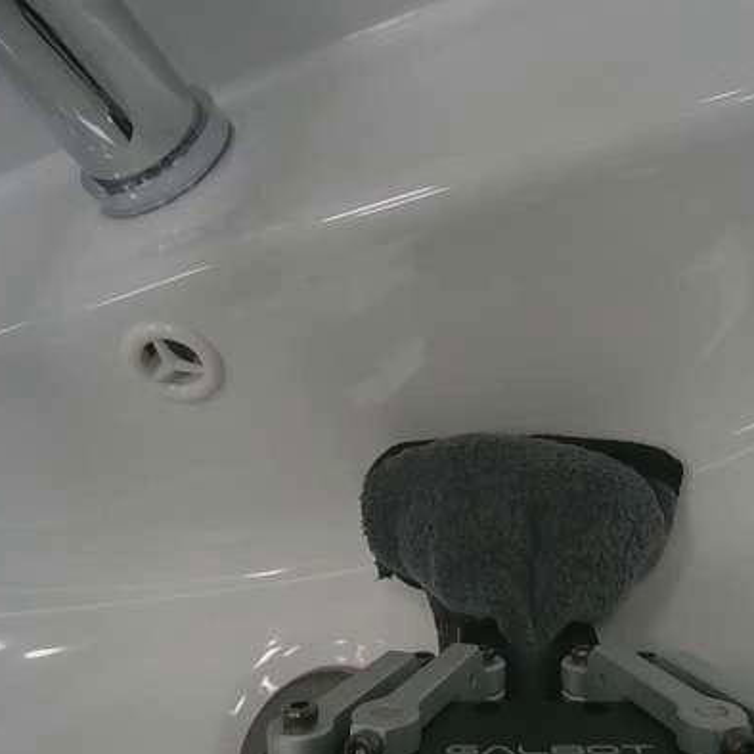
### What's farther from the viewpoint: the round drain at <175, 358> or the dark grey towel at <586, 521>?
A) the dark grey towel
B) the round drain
B) the round drain

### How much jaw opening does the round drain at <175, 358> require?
29 mm

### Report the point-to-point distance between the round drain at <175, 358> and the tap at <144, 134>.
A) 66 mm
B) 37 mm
A) 66 mm

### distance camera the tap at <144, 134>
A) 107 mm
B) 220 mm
B) 220 mm

